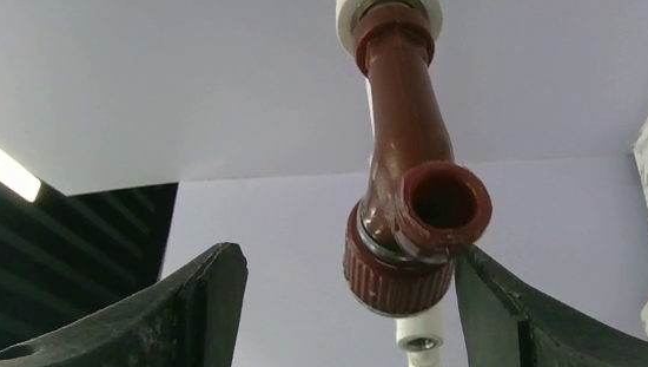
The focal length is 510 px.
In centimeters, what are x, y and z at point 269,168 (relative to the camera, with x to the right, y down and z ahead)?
(-10.9, -3.1, 105.1)

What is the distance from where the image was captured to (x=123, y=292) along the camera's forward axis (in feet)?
9.063

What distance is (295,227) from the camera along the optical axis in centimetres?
102.0

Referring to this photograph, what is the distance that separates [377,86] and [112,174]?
1053 mm

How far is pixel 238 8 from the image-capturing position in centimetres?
69.2

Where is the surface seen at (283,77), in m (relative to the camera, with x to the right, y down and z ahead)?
(-0.061, -0.165, 0.805)

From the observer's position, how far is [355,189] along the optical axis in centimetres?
103.4

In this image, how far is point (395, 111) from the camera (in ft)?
0.451

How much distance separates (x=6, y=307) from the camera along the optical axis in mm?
2116

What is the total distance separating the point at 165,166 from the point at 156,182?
8.0cm

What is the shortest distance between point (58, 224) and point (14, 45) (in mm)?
1785

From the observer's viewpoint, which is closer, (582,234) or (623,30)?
(623,30)

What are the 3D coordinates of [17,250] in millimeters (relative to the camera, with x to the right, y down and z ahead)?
(-1236, 272, 2159)

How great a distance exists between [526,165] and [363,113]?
1.178ft

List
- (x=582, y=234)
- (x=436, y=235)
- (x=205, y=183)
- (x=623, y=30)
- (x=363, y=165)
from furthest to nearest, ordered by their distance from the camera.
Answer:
(x=205, y=183) → (x=363, y=165) → (x=582, y=234) → (x=623, y=30) → (x=436, y=235)

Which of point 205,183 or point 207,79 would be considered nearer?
point 207,79

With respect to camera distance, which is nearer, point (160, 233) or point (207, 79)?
point (207, 79)

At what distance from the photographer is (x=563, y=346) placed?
0.233ft

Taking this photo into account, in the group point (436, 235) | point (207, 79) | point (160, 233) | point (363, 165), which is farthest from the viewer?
point (160, 233)

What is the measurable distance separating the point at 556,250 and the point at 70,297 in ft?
7.340

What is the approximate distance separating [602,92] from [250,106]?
0.582 m

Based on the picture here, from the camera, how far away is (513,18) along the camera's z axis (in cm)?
67.6

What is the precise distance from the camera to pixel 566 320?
0.085 meters
